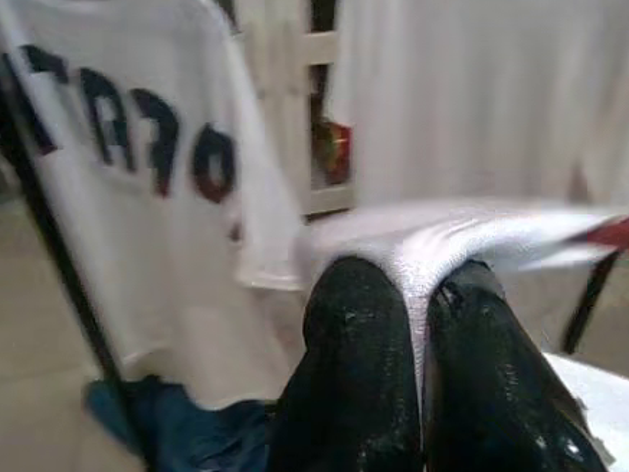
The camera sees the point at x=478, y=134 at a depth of 689 millimetres.
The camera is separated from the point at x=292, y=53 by 1136 millimetres.
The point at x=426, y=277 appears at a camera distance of 79 millimetres.
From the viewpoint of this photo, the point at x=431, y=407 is 70 millimetres away.
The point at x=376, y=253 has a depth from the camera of 82 millimetres.
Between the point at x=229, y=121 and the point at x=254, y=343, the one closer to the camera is the point at x=229, y=121.
